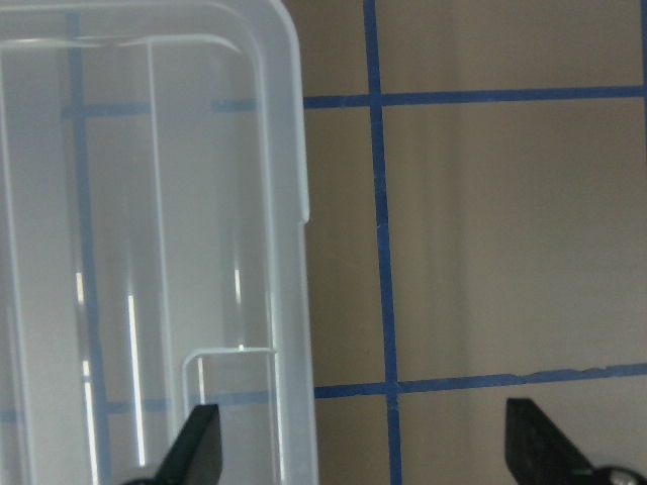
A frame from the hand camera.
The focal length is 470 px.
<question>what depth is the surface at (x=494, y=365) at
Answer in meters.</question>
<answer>roughly 0.404 m</answer>
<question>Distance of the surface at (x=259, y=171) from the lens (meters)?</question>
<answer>roughly 0.387 m</answer>
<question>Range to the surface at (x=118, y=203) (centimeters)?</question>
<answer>roughly 38.0 cm</answer>
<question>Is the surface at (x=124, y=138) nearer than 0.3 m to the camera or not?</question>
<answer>no</answer>
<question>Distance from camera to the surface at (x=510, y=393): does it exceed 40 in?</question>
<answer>no</answer>
